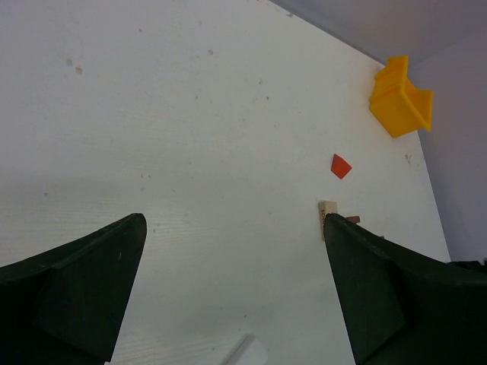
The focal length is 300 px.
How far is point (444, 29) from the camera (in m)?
0.708
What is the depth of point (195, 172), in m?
0.349
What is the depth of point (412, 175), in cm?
70.0
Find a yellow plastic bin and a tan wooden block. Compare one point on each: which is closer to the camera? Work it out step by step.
Yellow plastic bin: pixel (399, 94), depth ≈ 59.4 cm
Tan wooden block: pixel (329, 206), depth ≈ 47.4 cm
Comparison: 47.4 < 59.4
Answer: tan wooden block
